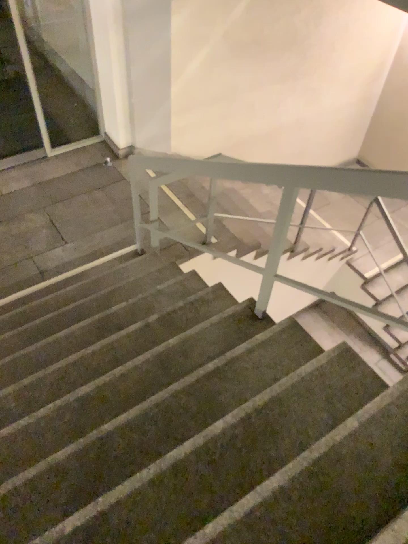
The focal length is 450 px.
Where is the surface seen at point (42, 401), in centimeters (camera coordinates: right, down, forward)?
(-75, 63, 208)

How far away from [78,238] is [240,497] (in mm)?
3027

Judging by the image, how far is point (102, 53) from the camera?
4027 mm

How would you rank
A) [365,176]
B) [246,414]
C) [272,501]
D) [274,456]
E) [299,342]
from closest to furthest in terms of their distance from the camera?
[272,501] → [365,176] → [274,456] → [246,414] → [299,342]

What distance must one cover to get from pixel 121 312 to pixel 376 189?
1801mm

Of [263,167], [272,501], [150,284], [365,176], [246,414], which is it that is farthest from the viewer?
[150,284]

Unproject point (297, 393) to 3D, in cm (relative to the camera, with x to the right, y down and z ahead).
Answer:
(37, 50, 174)

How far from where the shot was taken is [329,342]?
2035 millimetres

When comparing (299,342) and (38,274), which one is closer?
(299,342)

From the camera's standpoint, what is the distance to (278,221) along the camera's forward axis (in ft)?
6.13

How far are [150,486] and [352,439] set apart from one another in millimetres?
684

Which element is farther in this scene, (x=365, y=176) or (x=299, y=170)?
(x=299, y=170)

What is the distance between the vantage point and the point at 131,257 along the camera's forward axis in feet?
12.2

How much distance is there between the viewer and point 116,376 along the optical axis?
215 centimetres

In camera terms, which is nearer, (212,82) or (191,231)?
(191,231)

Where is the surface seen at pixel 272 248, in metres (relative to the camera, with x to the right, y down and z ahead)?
(0.30, -0.08, 1.96)

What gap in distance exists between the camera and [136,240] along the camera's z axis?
3.46 m

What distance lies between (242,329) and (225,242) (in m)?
2.21

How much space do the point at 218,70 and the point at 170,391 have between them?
4.00 m

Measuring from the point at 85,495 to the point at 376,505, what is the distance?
97cm

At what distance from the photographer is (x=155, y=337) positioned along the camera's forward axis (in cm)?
237

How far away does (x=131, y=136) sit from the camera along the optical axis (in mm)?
4715

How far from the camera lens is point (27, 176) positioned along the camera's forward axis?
15.0ft
